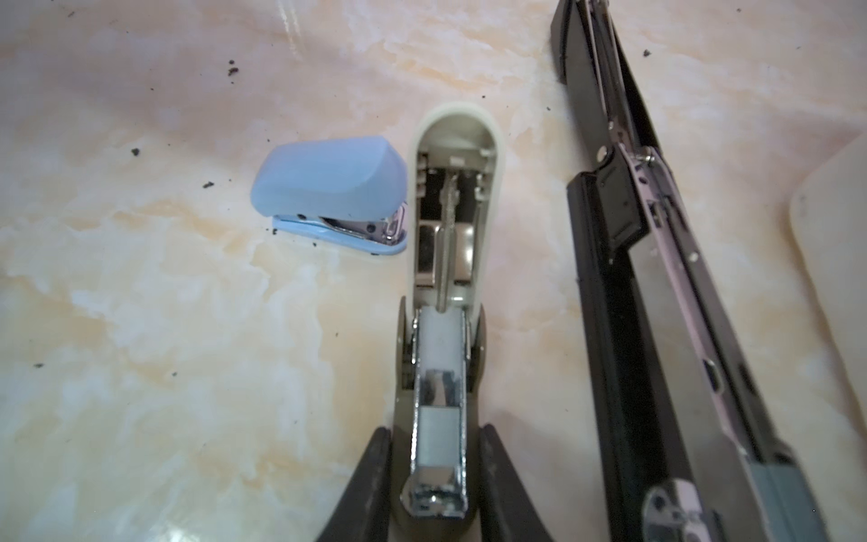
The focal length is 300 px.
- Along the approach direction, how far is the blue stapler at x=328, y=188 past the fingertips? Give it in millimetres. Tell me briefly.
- It's 39 millimeters.
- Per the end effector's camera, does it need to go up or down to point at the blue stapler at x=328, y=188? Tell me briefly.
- Shift up.
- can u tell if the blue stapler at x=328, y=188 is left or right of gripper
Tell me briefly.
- My answer: left.
